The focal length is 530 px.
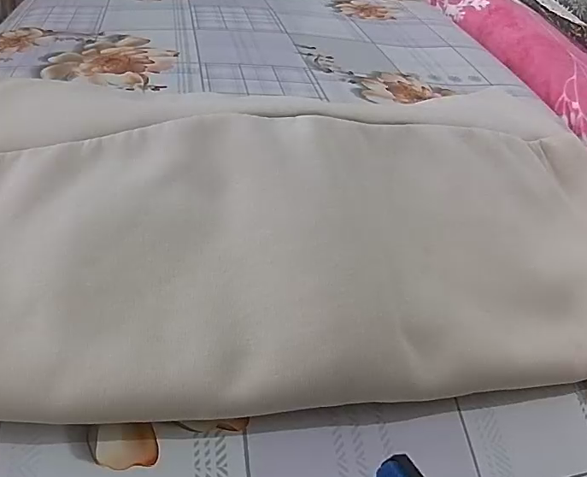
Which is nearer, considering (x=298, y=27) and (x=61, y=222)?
(x=61, y=222)

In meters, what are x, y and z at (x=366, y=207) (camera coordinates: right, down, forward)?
(0.034, -0.015, 0.242)

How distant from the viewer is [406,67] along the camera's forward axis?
1.710ft

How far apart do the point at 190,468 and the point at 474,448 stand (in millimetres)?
124

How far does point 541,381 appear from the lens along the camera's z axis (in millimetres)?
232

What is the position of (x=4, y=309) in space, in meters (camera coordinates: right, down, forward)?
(-0.115, 0.027, 0.187)

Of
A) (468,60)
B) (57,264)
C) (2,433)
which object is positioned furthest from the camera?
(468,60)

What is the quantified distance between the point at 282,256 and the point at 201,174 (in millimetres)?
58

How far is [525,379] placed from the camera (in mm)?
228

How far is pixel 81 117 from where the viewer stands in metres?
0.269

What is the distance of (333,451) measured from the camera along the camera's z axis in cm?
19.6

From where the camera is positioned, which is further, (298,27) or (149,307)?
(298,27)

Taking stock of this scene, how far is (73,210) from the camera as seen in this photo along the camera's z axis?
0.224m

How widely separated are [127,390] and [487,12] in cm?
75.5

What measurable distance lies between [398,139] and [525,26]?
0.528 meters

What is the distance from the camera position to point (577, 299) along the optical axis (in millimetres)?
257

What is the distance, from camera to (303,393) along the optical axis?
192 millimetres
